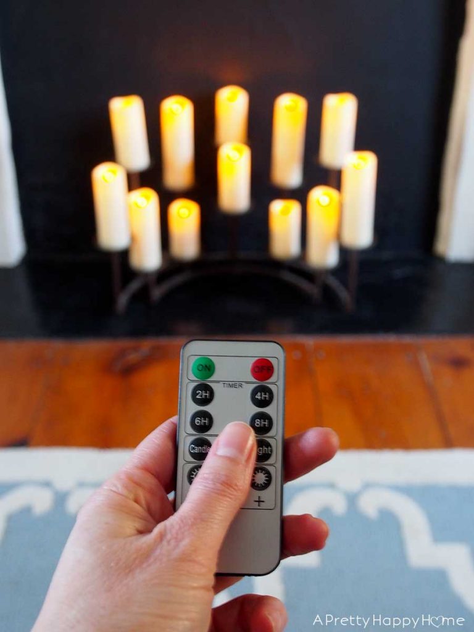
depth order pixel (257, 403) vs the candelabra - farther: candelabra
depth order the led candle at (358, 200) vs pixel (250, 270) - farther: pixel (250, 270)
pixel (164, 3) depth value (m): 1.68
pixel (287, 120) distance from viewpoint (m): 1.64
